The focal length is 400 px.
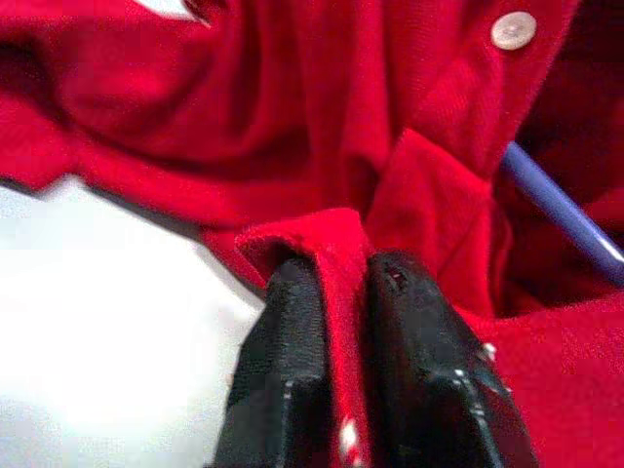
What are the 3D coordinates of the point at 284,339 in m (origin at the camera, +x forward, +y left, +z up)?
(0.061, 0.004, -0.016)

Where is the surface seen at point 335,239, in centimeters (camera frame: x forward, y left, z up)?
(8.3, -0.5, -0.1)

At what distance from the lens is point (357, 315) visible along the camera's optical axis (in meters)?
0.073

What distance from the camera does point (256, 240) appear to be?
8.6 cm

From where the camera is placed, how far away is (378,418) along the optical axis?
63mm

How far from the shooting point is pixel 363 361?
67mm

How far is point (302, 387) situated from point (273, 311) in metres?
0.015

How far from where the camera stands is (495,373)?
6.0 cm

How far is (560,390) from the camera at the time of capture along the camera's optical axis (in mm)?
82

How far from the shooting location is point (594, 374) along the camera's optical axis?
0.081 metres

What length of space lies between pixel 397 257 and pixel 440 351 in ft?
0.084

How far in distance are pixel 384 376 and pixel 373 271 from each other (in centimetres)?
2.2

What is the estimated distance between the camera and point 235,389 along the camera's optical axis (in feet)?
0.198

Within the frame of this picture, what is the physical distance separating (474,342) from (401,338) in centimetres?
1.2

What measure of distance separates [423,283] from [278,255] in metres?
0.031

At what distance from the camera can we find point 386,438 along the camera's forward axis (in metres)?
0.062

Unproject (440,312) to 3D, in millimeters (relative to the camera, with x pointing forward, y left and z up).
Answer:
(66, -22, -13)
